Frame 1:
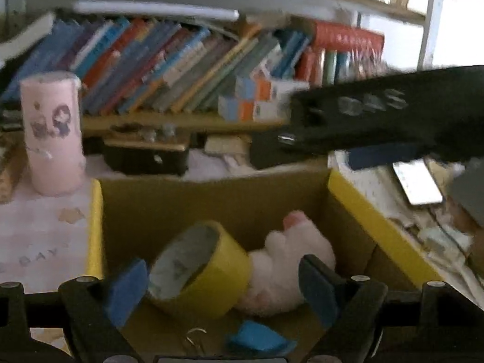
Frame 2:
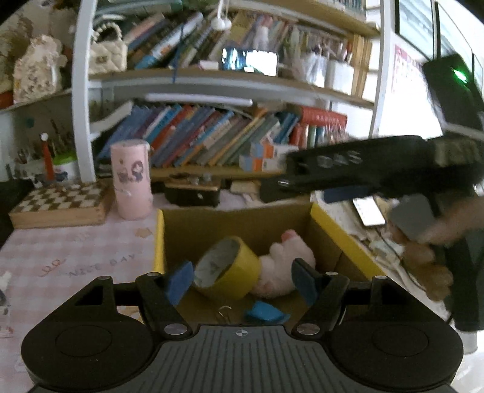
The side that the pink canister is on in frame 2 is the left.
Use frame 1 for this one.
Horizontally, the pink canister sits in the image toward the left.
